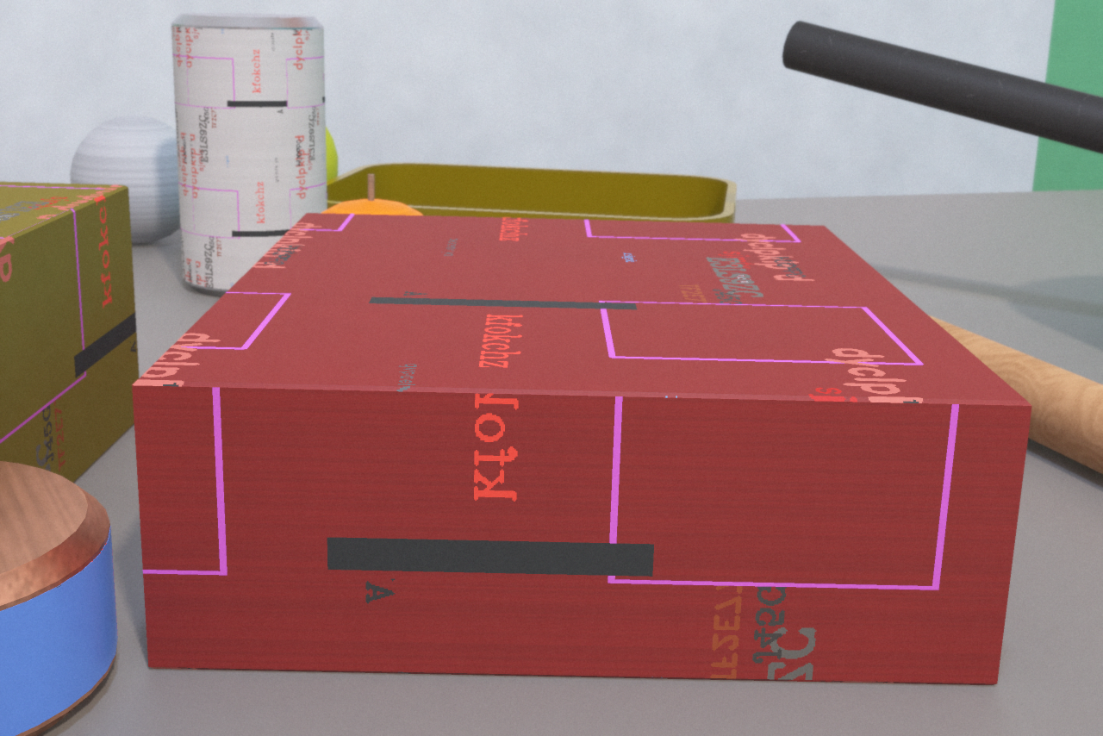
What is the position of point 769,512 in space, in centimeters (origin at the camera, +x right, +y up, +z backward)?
(4.4, -2.9, -27.8)

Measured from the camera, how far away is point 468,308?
0.337 metres

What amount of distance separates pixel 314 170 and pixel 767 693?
0.396 meters

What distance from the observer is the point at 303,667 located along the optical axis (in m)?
0.287

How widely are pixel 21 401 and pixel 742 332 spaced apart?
182 mm

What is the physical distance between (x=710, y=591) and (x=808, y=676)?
0.094 ft

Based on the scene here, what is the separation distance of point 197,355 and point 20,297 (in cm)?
8.4

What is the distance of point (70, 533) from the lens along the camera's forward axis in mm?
266

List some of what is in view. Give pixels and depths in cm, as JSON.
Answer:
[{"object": "ball", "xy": [136, 166], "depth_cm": 69.7}, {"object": "box", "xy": [576, 460], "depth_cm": 27.5}]

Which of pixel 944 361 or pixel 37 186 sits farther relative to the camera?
pixel 37 186

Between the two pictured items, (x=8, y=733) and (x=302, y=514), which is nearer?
(x=8, y=733)

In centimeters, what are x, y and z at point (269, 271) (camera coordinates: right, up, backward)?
(-7.6, 2.6, -37.2)

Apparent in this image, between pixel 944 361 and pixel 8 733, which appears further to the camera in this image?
pixel 944 361

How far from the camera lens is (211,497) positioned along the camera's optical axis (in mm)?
276

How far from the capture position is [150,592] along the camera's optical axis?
28.2cm

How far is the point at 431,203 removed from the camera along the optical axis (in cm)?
84.9

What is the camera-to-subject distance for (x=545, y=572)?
281 mm

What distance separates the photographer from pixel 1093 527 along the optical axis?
37.8 centimetres
